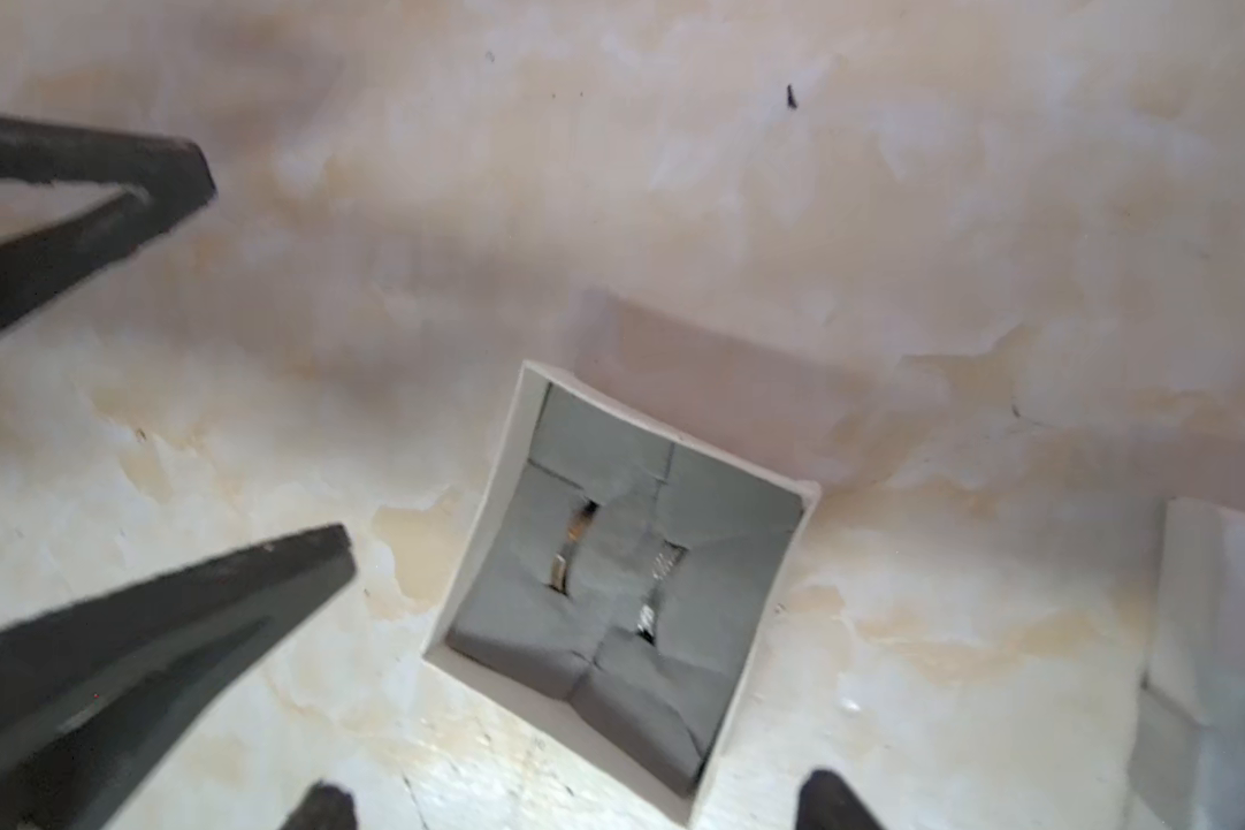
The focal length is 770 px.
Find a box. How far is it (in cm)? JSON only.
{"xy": [632, 541], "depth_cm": 20.3}
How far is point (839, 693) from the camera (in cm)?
18.4
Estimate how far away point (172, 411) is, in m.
0.26
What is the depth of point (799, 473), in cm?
19.1
